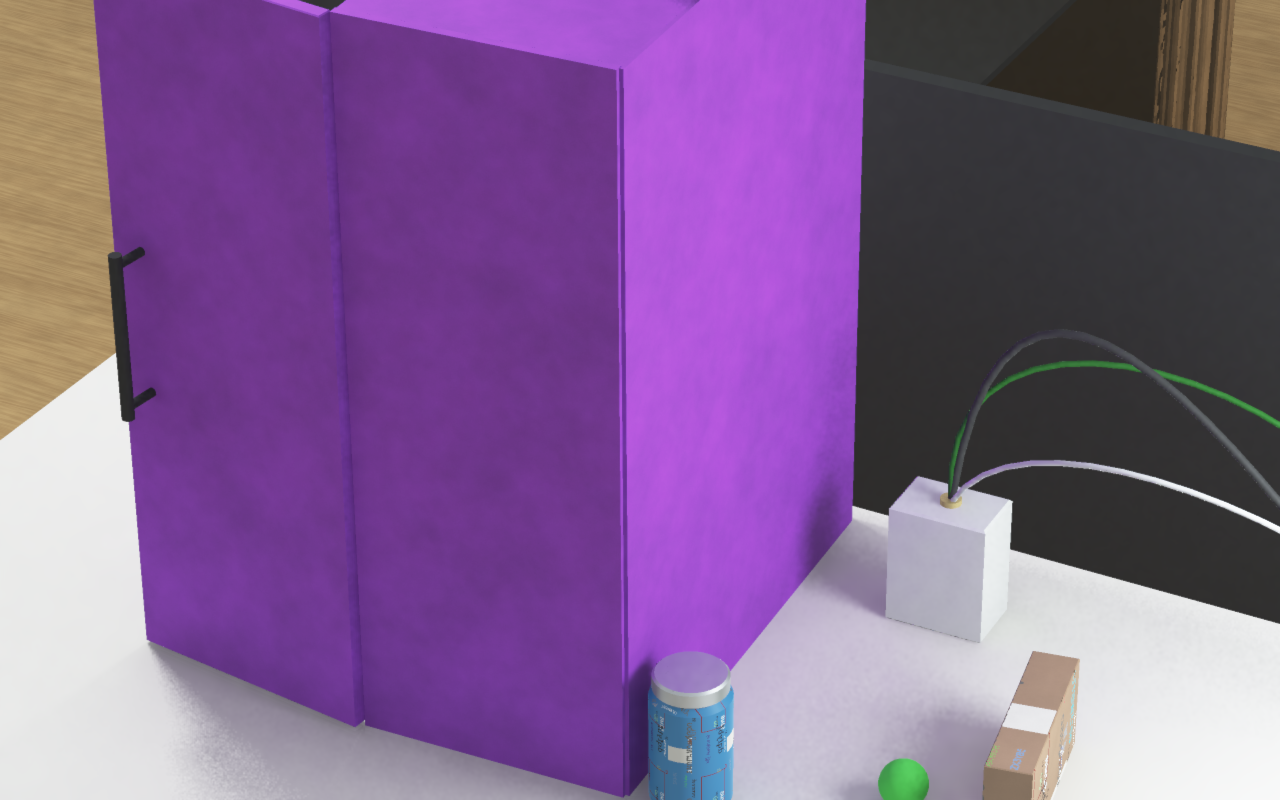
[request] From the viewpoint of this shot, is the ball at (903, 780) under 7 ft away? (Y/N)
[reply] N
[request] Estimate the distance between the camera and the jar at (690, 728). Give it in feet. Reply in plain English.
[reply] I'd estimate 9.9 ft.
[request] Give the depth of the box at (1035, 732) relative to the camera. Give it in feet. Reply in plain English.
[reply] Its depth is about 9.9 ft.
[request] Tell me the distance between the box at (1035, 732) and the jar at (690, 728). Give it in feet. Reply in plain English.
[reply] Approximately 0.9 ft.
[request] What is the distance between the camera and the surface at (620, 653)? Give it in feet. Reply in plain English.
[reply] 9.9 ft, roughly.
